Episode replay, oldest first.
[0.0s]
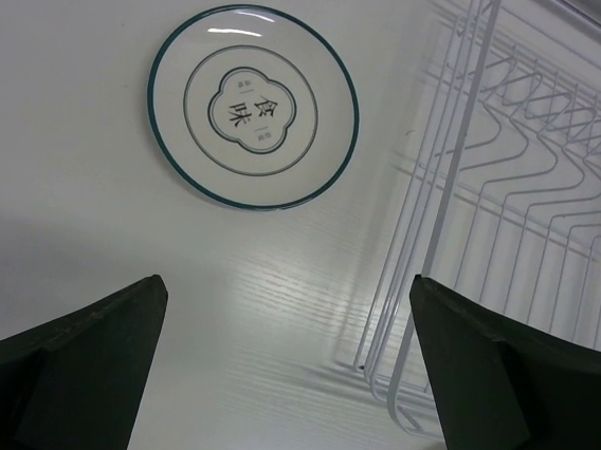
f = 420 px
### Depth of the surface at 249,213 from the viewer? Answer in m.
I'd estimate 0.354 meters.

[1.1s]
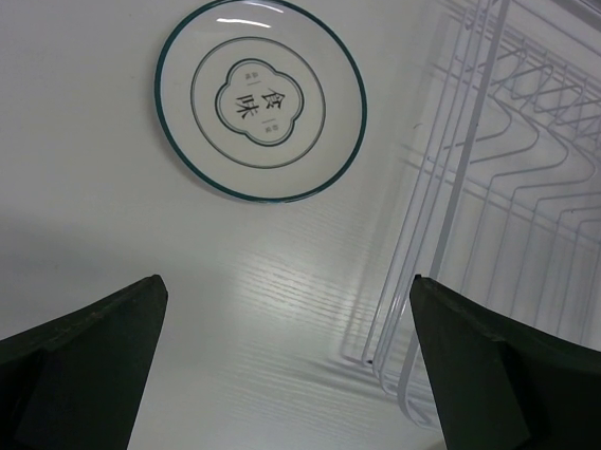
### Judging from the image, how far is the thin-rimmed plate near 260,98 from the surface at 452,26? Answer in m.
I'd say 0.229 meters.

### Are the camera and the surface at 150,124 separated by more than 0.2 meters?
Yes

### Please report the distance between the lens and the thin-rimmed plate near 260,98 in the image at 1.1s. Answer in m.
Maybe 0.360 meters.

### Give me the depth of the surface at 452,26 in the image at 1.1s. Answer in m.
Close to 0.434 meters.

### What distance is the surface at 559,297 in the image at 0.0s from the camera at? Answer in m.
Looks like 0.443 meters.

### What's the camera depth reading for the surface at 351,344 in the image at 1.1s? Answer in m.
The surface at 351,344 in the image at 1.1s sits about 0.362 meters away.

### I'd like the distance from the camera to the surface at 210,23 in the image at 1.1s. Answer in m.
0.349 meters or so.

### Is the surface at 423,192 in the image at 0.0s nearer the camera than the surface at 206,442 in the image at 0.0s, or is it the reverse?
The surface at 206,442 in the image at 0.0s, it seems.

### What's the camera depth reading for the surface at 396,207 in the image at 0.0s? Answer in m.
Estimated at 0.397 meters.

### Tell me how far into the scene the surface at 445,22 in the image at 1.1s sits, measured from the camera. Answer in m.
It's roughly 0.432 meters from the lens.

